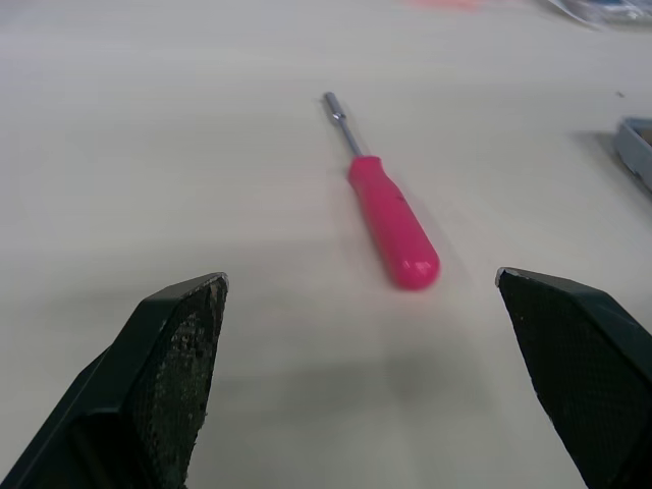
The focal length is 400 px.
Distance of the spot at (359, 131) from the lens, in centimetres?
25.0 centimetres
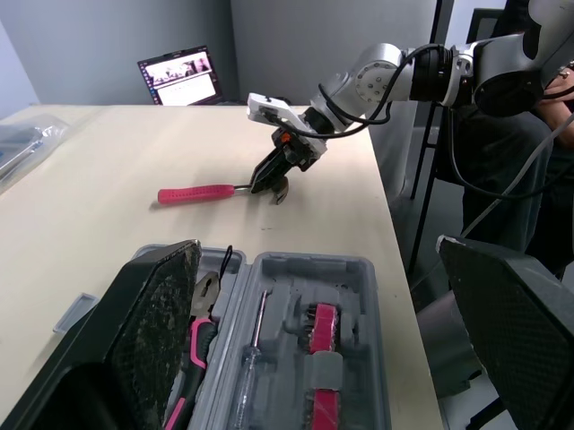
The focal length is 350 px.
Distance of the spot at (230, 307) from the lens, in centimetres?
29.9 centimetres
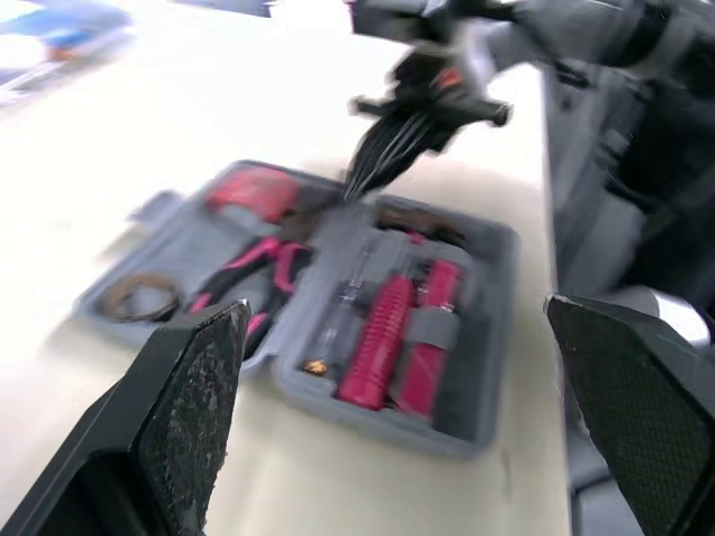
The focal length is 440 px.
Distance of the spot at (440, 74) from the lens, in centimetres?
27.0 centimetres
